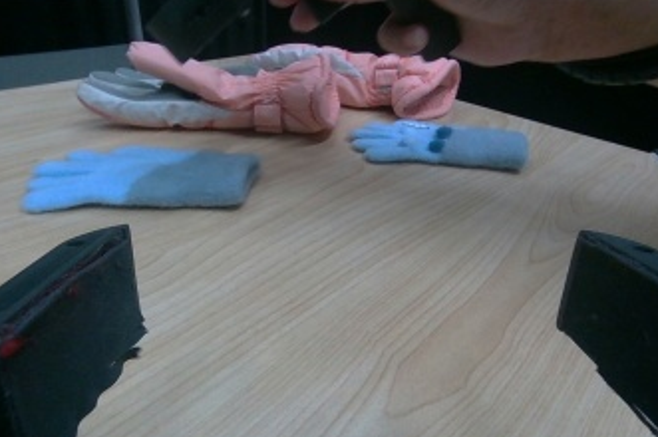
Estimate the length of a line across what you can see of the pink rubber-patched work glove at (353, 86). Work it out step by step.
Physical size ≈ 5.0 cm
Endpoints: (351, 106), (357, 55)
Apparent size = √((357 - 351)² + (106 - 55)²) = 51 px
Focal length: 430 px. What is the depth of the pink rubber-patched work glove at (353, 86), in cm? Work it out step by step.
Depth = focal length × physical size / apparent size = 430 × 5.0 / 51 = 42.2 cm
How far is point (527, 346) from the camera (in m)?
0.176
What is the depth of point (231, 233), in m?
0.234
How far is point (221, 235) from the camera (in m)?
0.231
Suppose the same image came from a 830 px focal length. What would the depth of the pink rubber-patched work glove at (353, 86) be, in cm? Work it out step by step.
Depth = focal length × physical size / apparent size = 830 × 5.0 / 51 = 81.4 cm
